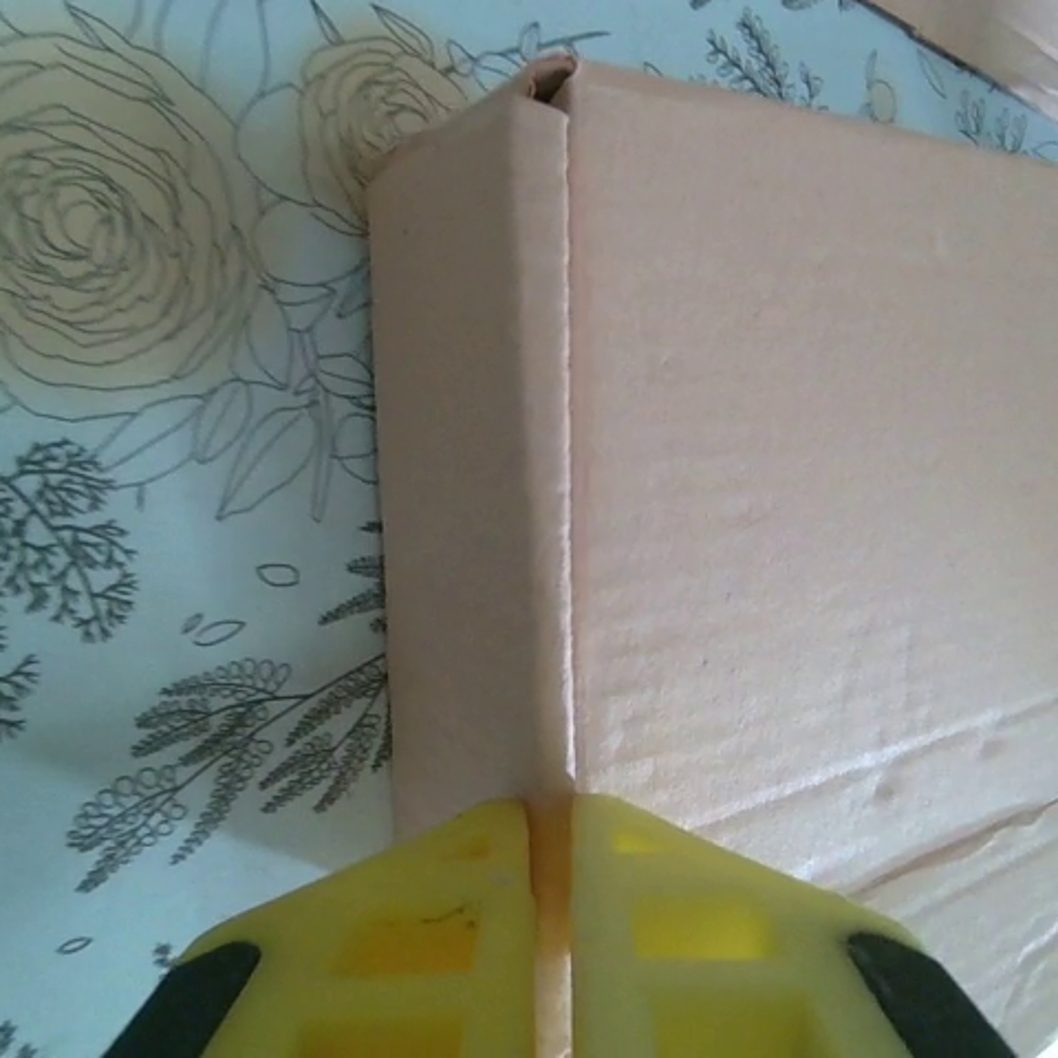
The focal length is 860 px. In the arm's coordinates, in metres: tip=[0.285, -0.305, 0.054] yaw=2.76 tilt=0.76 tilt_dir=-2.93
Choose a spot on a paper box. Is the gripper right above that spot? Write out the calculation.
Paper box: at (790, 417)
Spot straight below the gripper: (433, 783)
Error right in the picture ≈ 0.039 m
Error up in the picture ≈ 0.047 m
Picture right, in the arm's axes = (cos(yaw), sin(yaw)) = (cos(2.76), sin(2.76)) = (-0.928, 0.372)
Picture up, in the arm's axes = (-sin(yaw), cos(yaw)) = (-0.372, -0.928)
Move = error right * picture right + error up * picture up = 0.039 * (-0.928, 0.372) + 0.047 * (-0.372, -0.928) = (-0.054, -0.029) m
Goal = tip + move = (0.285, -0.305) + (-0.054, -0.029) = (0.231, -0.334) m
Length of the move = sqrt((-0.054)^2 + (-0.029)^2) = 0.061 m
Lined up (within 0.02 m)? 0.061 >= 0.02, so no
